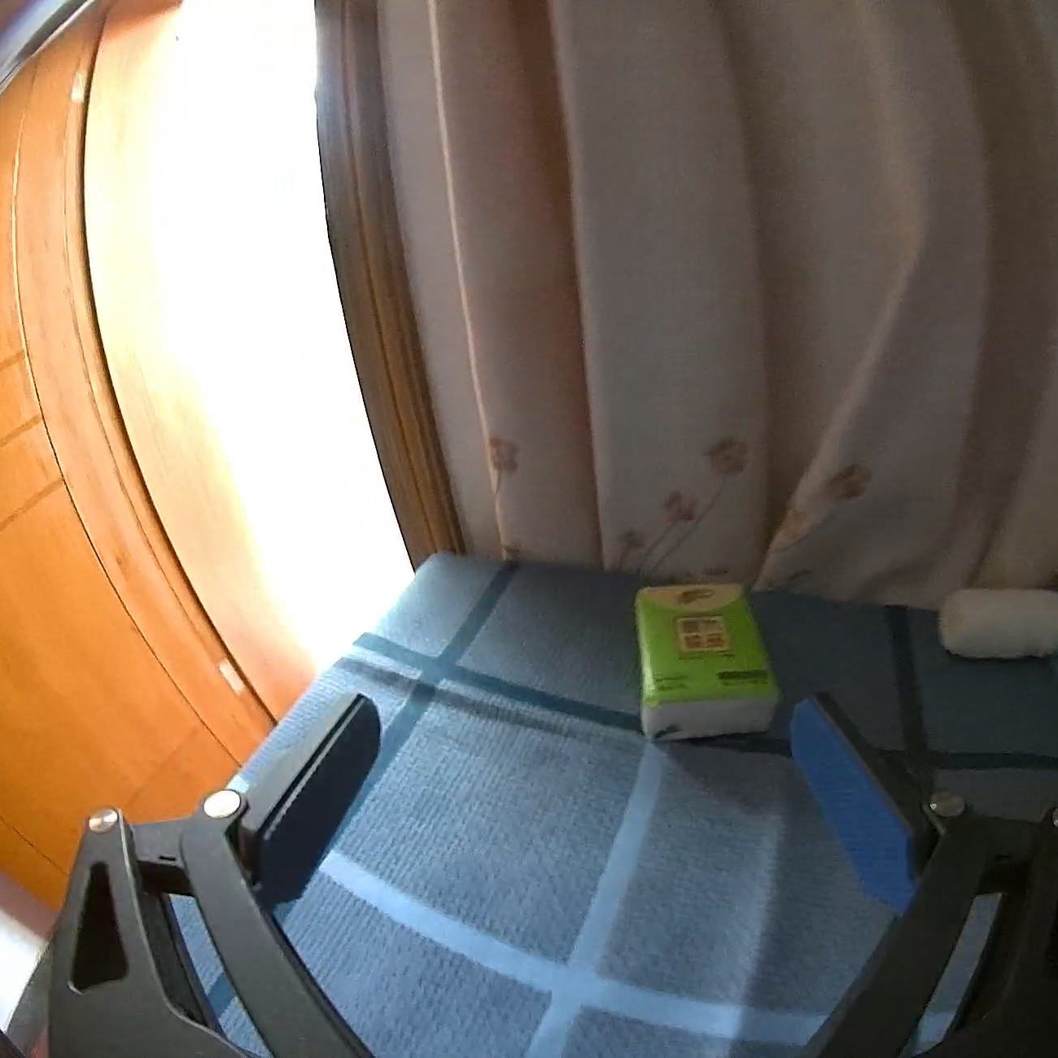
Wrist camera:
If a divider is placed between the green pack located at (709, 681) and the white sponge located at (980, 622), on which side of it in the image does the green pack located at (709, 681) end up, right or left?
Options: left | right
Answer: left
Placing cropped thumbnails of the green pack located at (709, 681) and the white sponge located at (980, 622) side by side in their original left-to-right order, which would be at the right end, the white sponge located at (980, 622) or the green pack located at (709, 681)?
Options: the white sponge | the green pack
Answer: the white sponge
